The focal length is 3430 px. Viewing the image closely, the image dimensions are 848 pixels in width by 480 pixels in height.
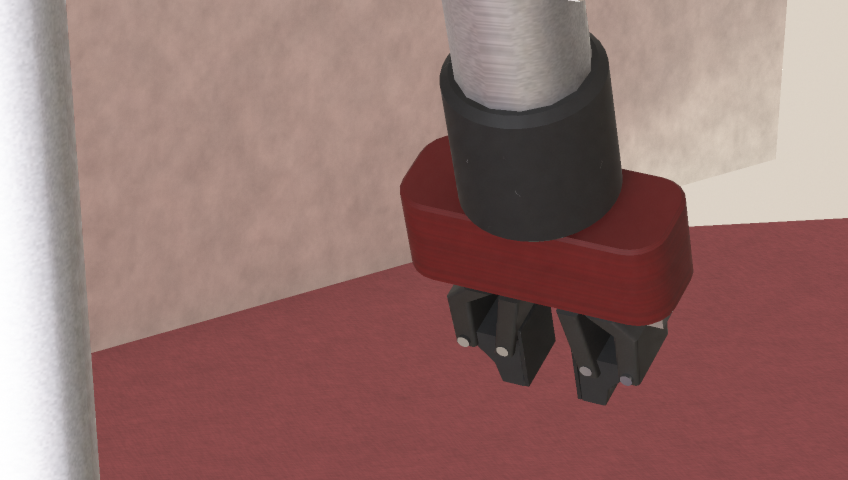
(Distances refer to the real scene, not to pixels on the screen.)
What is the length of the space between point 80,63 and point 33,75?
4376 millimetres

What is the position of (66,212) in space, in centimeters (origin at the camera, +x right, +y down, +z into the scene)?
(-8.6, -0.7, 82.4)

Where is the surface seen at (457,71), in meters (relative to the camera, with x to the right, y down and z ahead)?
(0.011, -0.054, 1.103)

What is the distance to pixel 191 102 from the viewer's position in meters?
5.355

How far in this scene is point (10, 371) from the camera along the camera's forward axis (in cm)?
82.8

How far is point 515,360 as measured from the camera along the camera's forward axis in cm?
119.8

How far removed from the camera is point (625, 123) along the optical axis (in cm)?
624.1

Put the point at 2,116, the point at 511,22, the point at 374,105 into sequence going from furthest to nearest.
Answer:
the point at 374,105
the point at 511,22
the point at 2,116

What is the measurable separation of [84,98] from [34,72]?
439.6 centimetres

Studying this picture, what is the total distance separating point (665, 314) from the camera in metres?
1.146

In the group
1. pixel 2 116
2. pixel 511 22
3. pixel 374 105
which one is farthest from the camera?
pixel 374 105

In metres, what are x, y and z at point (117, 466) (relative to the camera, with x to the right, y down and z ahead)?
(-0.430, 0.318, 4.817)

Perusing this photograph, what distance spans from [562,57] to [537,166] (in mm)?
39

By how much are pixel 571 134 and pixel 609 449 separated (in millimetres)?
3893

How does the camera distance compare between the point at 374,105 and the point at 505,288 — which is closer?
the point at 505,288

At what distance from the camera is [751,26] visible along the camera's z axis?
648.2 centimetres

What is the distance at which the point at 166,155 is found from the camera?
533.7 cm

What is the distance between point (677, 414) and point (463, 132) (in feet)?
13.310

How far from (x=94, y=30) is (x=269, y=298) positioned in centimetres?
64.5

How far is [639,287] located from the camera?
3.720 feet

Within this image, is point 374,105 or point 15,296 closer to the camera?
point 15,296

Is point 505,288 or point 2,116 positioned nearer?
point 2,116

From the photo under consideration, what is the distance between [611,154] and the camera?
112.4 cm
